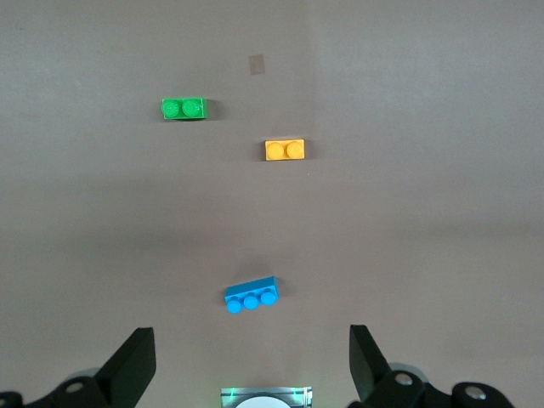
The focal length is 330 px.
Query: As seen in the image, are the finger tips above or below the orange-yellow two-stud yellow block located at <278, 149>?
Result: below
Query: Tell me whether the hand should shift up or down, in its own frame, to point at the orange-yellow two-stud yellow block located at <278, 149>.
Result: up
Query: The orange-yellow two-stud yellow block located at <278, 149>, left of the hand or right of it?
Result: right
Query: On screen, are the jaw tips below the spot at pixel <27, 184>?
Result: yes
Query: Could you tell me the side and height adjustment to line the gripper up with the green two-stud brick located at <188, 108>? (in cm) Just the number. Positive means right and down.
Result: (-12.2, -18.3)
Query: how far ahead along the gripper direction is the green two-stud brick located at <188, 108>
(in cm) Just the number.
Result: 35.4
